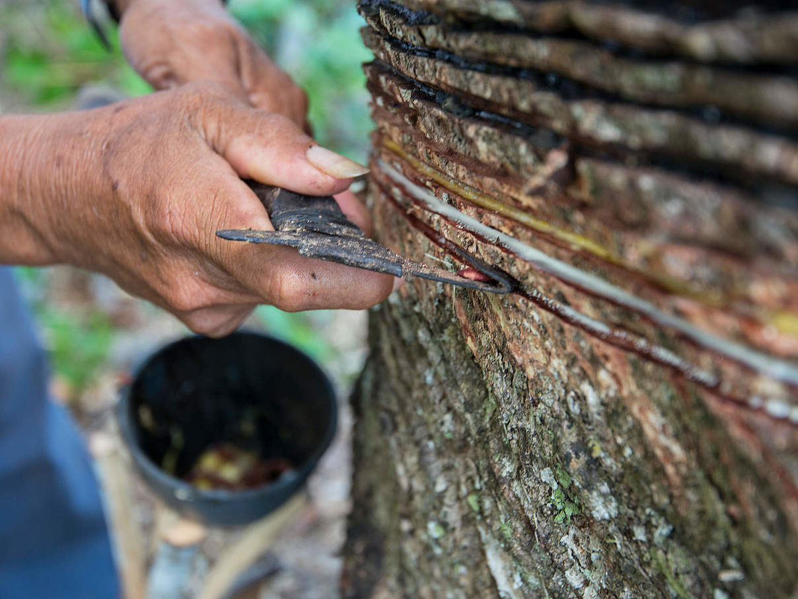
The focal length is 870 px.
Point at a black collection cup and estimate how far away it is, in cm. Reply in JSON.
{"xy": [226, 412], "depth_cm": 55.7}
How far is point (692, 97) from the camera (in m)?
0.177
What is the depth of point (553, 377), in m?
0.228
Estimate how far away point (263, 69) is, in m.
0.369
